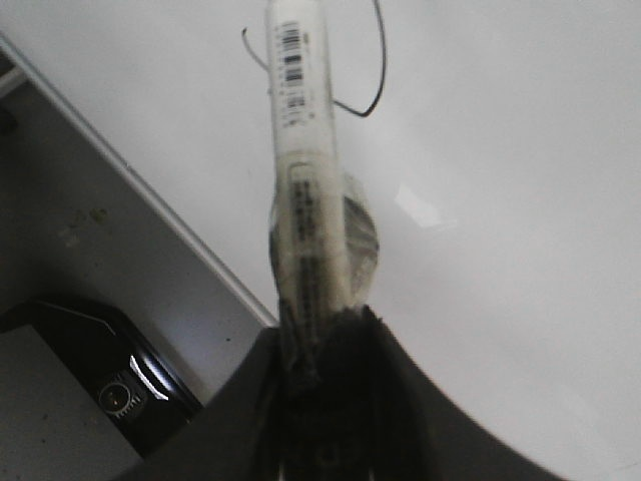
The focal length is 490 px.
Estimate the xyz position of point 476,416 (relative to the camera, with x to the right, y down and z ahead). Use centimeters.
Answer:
(9.6, 11.4, 30.2)

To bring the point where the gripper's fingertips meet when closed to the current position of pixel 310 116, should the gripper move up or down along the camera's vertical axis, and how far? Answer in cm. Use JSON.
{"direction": "up", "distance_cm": 5.6}

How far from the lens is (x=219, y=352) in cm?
103.4

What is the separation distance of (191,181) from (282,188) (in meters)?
0.270

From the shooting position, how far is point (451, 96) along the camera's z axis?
222 mm

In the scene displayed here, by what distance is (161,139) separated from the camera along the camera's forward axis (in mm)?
361

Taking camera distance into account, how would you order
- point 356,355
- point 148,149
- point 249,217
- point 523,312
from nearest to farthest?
point 356,355 < point 523,312 < point 249,217 < point 148,149

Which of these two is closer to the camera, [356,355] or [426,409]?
[426,409]

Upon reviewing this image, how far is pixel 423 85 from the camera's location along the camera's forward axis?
0.227m

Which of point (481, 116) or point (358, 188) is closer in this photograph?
point (481, 116)

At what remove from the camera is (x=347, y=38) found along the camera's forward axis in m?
0.238

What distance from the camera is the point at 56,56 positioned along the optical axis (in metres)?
0.389

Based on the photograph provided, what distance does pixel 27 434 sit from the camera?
630mm

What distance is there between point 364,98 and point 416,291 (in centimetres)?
11.3

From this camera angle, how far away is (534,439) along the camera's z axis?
28.3cm

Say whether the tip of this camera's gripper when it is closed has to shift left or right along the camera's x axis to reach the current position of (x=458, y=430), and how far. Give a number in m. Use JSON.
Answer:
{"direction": "right", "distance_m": 0.017}

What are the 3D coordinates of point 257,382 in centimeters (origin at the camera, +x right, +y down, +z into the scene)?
(-1.0, 2.7, 8.7)

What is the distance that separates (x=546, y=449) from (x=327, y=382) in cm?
24.8

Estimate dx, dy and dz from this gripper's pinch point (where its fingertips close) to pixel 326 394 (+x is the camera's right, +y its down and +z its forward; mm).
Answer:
(-1, -2, -27)

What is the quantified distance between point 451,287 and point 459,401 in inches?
3.29

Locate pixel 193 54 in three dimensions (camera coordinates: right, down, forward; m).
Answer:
(-0.076, -0.106, 0.303)

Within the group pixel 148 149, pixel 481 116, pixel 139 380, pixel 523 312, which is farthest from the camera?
pixel 139 380

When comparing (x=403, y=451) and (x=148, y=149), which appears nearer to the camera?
(x=403, y=451)

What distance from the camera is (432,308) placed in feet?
0.932

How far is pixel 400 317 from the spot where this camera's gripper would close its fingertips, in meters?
0.192

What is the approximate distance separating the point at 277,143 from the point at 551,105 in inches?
5.56

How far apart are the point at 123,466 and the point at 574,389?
2.298 feet
